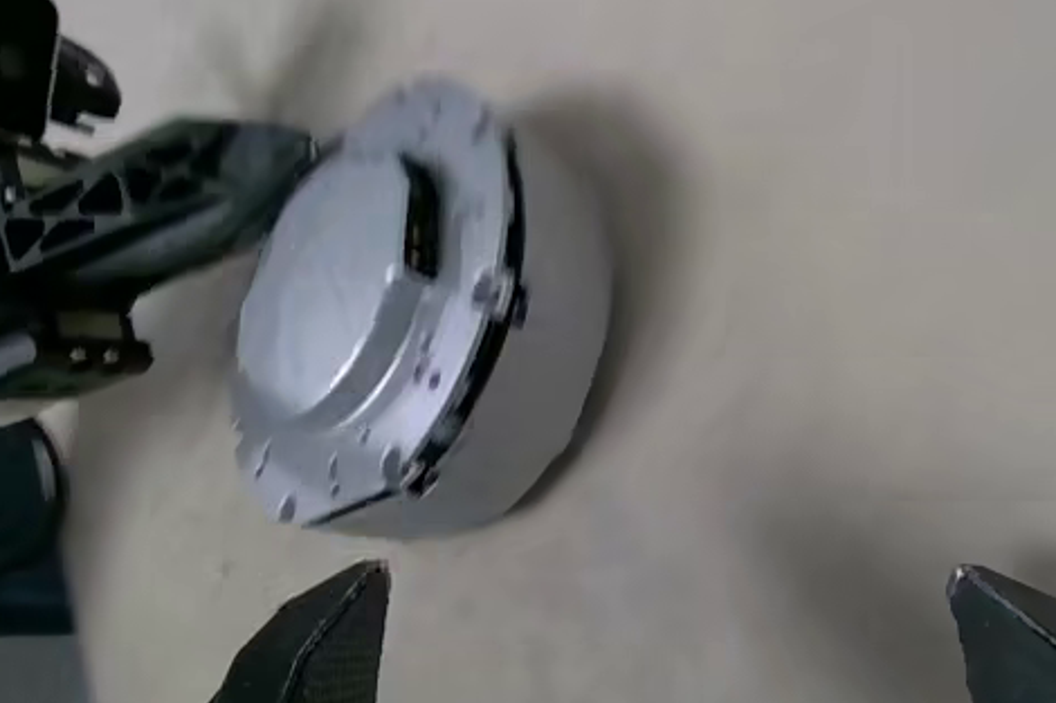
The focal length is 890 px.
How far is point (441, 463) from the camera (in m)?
0.139
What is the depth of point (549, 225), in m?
0.140
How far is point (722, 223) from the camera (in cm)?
15.1
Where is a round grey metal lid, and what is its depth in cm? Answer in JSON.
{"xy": [380, 286], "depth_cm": 13.8}
